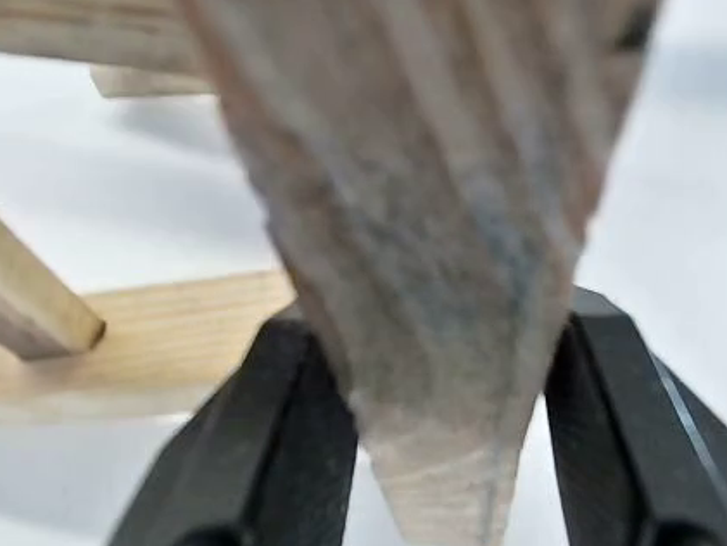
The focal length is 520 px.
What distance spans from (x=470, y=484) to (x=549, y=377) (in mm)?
31

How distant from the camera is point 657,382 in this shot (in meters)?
0.059

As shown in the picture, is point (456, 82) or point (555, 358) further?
point (555, 358)

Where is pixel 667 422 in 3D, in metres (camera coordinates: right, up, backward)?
(0.034, -0.017, -0.056)

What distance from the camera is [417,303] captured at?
0.061 m

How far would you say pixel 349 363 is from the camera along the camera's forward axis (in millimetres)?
69

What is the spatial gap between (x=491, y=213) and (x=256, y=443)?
36mm

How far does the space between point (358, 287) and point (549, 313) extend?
23 mm

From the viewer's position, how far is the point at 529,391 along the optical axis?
7.1 centimetres

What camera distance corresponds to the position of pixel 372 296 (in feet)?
0.201

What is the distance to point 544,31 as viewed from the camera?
0.138 feet

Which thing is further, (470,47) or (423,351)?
(423,351)

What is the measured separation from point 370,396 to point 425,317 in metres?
0.018

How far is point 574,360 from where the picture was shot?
6.4cm

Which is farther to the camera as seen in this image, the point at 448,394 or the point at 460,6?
the point at 448,394

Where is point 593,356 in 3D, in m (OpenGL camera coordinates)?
(0.028, -0.010, -0.062)

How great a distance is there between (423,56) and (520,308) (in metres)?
0.031

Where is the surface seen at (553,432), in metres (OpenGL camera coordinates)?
(0.027, -0.023, -0.072)

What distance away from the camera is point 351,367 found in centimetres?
7.0

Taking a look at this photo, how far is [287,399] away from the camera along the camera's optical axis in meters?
0.061

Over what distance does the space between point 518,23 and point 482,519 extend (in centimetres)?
9.8
